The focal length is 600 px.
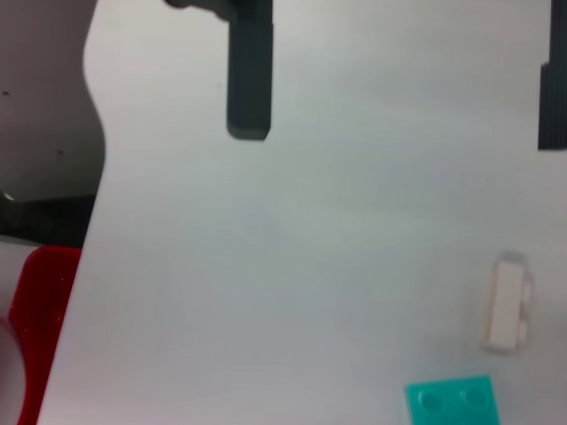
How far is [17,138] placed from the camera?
33.79 inches

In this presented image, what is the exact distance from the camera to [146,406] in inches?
9.41

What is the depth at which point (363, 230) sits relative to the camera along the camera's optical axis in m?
0.255

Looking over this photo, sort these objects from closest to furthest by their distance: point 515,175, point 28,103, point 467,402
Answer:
point 467,402
point 515,175
point 28,103

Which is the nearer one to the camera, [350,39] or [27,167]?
[350,39]

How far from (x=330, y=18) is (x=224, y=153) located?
0.281ft

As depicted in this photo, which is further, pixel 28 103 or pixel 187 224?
pixel 28 103

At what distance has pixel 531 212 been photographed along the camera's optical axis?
250mm

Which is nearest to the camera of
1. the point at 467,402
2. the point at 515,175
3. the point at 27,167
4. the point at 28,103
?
the point at 467,402

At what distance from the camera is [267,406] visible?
0.772 feet

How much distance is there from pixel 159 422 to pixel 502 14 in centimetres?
23.6

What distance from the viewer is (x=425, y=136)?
0.872 feet

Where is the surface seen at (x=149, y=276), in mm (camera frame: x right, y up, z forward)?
(-57, -27, 257)

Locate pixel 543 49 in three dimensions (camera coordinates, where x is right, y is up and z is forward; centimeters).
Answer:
(12.0, 7.5, 27.4)

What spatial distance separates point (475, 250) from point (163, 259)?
5.21 inches

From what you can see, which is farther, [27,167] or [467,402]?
[27,167]

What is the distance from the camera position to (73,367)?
247 millimetres

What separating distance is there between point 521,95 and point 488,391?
0.433ft

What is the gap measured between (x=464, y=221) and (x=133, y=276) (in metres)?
0.143

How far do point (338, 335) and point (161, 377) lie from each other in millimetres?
73

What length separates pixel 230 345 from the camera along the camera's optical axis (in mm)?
244

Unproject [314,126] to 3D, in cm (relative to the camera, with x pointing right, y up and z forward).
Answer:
(1.4, 3.9, 27.3)

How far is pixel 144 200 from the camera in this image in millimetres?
269
